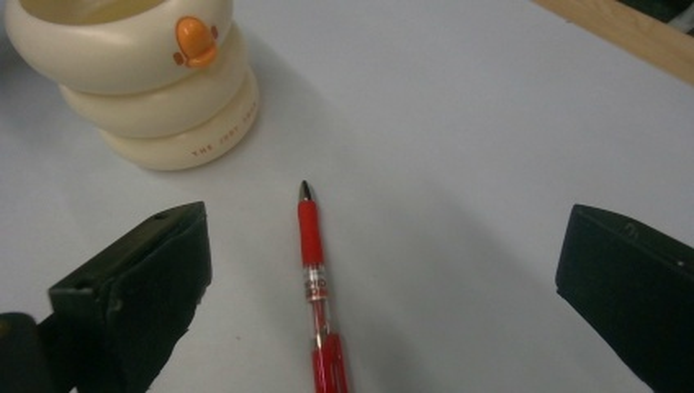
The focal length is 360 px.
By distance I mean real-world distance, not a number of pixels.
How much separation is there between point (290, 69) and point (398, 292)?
186 mm

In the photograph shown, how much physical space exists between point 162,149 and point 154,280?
16.1 centimetres

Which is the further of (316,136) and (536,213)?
(316,136)

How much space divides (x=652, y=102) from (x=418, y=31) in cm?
18.0

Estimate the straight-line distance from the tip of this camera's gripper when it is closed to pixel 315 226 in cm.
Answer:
9.3

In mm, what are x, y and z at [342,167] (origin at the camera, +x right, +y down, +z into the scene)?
(-2, -18, 230)

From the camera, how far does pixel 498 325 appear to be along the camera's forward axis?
0.18 m

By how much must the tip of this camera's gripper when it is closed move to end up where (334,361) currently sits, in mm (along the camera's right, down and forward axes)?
(-14, 71, 54)

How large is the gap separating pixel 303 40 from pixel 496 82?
157 millimetres

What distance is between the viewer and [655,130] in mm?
242

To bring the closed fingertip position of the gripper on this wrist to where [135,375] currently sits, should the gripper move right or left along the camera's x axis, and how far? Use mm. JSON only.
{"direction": "left", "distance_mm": 45}

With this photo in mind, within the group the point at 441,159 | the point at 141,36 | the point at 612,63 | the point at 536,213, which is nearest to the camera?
the point at 141,36

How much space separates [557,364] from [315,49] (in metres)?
0.26

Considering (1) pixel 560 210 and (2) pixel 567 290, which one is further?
(1) pixel 560 210

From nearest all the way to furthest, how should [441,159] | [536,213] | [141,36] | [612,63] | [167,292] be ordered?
[167,292]
[141,36]
[536,213]
[441,159]
[612,63]

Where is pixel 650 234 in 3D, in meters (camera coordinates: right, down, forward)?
(0.061, 0.008, 0.071)

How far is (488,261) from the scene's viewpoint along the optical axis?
198 millimetres

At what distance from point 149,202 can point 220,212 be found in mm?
46

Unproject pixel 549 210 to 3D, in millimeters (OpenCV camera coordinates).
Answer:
(122, 9, 213)

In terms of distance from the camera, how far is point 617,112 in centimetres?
25.1

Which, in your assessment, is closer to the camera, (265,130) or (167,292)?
(167,292)

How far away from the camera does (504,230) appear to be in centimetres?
20.7

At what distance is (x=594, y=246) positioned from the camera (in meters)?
0.08

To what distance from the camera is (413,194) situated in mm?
220

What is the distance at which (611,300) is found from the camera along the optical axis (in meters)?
0.07

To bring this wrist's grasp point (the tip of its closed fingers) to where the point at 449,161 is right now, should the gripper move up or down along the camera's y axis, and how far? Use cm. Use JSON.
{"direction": "up", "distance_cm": 2.9}

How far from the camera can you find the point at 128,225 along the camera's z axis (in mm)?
211
